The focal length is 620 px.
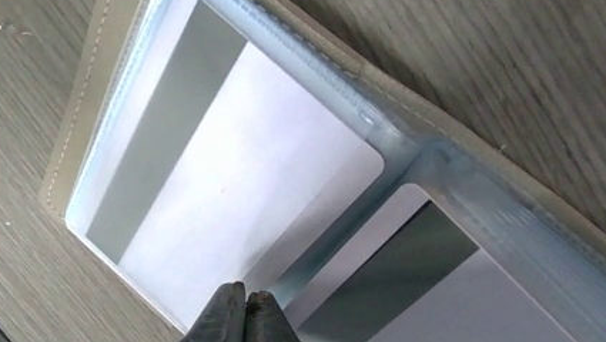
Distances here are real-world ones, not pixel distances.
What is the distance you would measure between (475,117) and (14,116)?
0.13 m

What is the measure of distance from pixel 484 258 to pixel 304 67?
0.05 m

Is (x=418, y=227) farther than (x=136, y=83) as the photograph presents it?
No

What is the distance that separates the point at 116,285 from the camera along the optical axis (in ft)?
0.64

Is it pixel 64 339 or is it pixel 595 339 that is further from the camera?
pixel 64 339

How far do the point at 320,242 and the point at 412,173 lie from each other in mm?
28

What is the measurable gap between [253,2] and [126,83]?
0.125 ft

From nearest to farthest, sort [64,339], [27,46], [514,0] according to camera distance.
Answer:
[514,0]
[27,46]
[64,339]

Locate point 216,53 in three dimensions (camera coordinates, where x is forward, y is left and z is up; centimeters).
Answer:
(12.6, 1.8, 2.3)

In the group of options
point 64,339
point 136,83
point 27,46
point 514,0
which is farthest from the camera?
point 64,339

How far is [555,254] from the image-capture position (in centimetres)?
11.8

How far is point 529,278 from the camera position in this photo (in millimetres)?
114

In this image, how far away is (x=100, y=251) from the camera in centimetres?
17.7

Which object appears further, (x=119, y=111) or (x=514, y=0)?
(x=119, y=111)

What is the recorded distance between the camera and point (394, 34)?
0.12 m

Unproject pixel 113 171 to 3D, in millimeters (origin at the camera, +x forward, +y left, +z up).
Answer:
(156, 49, 0)

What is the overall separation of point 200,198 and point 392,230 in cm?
4.8

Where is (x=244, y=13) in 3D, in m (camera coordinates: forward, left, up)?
(0.120, 0.011, 0.030)

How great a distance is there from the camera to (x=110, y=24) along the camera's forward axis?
0.14 meters

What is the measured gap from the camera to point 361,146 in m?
0.12

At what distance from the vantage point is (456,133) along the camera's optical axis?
123mm

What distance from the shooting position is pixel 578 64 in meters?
0.11

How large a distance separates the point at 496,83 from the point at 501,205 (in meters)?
0.02
